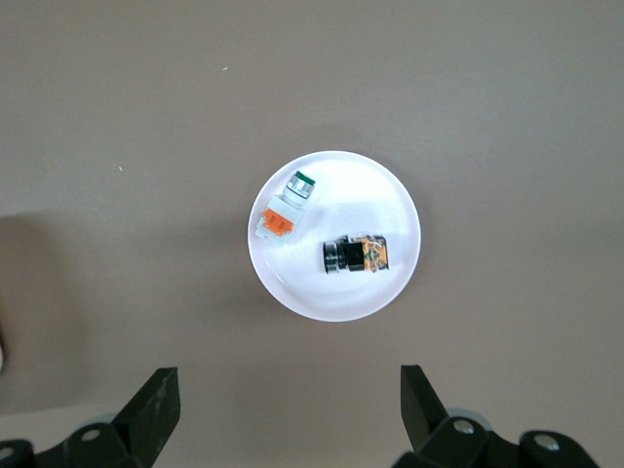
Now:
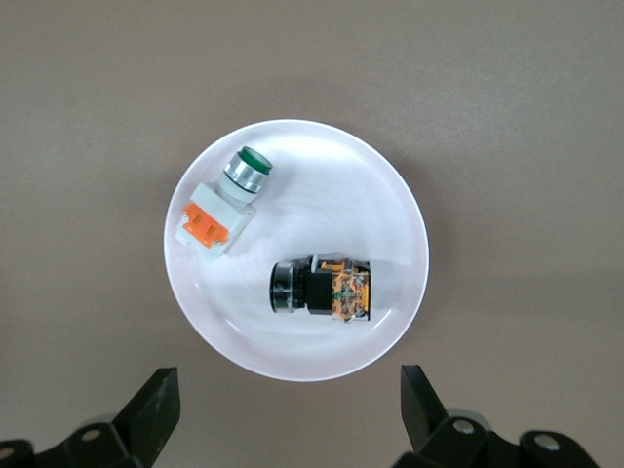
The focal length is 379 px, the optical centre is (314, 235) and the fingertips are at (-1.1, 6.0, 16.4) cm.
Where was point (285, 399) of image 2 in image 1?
[332, 337]
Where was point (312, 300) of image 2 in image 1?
[351, 260]
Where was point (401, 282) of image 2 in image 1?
[404, 245]
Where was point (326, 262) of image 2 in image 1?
[355, 238]
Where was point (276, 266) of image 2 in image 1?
[324, 244]
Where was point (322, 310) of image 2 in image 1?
[358, 265]
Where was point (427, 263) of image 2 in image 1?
[419, 232]
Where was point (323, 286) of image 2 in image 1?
[357, 250]
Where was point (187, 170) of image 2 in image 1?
[261, 189]
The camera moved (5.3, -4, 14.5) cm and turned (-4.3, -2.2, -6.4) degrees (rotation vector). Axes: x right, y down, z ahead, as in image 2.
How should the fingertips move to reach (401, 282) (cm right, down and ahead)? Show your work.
In image 1: (404, 245)
Lens distortion: small
With the camera's turn undone = (404, 245) rotated by (4.3, 2.2, 6.4) degrees = (419, 227)
Shift in y = 227 - 282 = -55 px
Pixels from centre = 227 - 235 = -8 px
Depth = (focal length * move down - pixels from centre * move ahead) / shift = (379 * (-4) - (-8) * 14.5) / (-55) = (-1516 - (-116)) / (-55) = -1400 / (-55) = 25.5 cm
Right of the camera = (x - centre x) * depth / focal length = (401 - 314) * 25.5 / 379 = 5.9 cm
Down from the camera = (y - centre y) * depth / focal length = (282 - 235) * 25.5 / 379 = 3.2 cm
Offset = (right, down, depth) - fingertips = (5.9, 3.2, 25.5) - (-1.1, 6.0, 16.4) = (7.0, -2.8, 9.1) cm
Would the fingertips close on that exact spot? no
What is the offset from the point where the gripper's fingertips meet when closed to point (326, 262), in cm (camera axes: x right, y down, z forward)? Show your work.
In image 1: (355, 238)
Lens distortion: small
With the camera's turn undone = (355, 238) rotated by (4.3, 2.2, 6.4) degrees = (371, 215)
Shift in y = 215 - 262 = -47 px
Pixels from centre = 215 - 235 = -20 px
Depth = (focal length * move down - pixels from centre * move ahead) / shift = (379 * (-4) - (-20) * 14.5) / (-47) = (-1516 - (-290)) / (-47) = -1226 / (-47) = 26.1 cm
Right of the camera = (x - centre x) * depth / focal length = (326 - 314) * 26.1 / 379 = 0.8 cm
Down from the camera = (y - centre y) * depth / focal length = (262 - 235) * 26.1 / 379 = 1.9 cm
Offset = (right, down, depth) - fingertips = (0.8, 1.9, 26.1) - (-1.1, 6.0, 16.4) = (1.9, -4.1, 9.7) cm
Would the fingertips close on that exact spot? no
